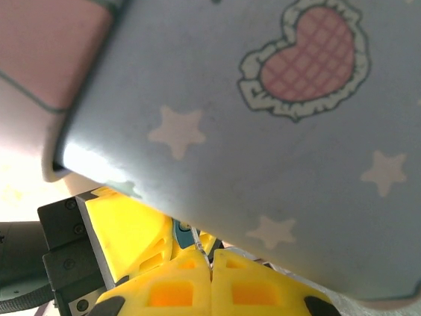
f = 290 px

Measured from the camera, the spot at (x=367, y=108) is 4.7 centimeters away.
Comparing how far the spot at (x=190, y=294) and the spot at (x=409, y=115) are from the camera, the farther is the spot at (x=190, y=294).
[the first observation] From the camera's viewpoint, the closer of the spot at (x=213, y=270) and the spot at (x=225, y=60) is the spot at (x=225, y=60).
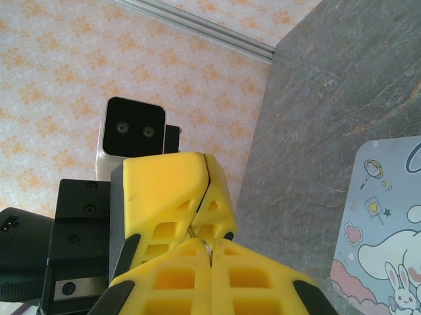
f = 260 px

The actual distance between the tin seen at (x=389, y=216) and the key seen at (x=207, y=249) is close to 15.9 centimeters.
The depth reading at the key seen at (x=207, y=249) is 8.2 centimeters.
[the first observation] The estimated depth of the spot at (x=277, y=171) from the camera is 5.3 centimeters.
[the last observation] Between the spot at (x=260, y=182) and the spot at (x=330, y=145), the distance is 22.6 centimeters.
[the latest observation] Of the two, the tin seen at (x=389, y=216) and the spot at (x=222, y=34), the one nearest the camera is the tin seen at (x=389, y=216).
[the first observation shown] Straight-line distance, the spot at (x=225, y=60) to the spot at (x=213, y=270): 5.3 centimeters.
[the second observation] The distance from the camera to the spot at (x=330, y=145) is 38.1 centimeters.
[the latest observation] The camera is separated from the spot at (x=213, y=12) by 69.8 centimeters.
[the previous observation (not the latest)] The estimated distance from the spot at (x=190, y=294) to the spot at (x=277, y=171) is 4.0 centimeters.
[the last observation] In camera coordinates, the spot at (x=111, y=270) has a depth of 11.1 centimeters.
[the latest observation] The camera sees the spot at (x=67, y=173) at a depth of 66.2 centimeters.
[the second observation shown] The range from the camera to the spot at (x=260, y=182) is 58.2 centimeters.
